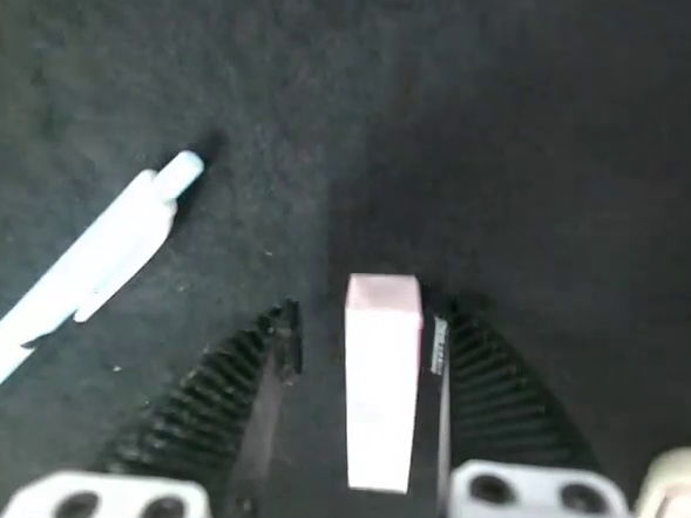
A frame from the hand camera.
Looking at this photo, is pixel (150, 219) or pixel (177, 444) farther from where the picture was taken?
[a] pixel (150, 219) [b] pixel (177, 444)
a
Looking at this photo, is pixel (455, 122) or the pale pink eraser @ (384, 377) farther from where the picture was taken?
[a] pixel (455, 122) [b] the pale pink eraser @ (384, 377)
b
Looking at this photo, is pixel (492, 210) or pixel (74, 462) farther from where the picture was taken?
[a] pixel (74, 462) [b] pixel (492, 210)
a
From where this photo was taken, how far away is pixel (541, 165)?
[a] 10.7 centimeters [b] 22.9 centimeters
a
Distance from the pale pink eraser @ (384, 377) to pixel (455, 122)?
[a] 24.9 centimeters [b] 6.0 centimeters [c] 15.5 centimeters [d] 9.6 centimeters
b
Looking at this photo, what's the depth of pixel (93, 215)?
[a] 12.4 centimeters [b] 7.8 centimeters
a
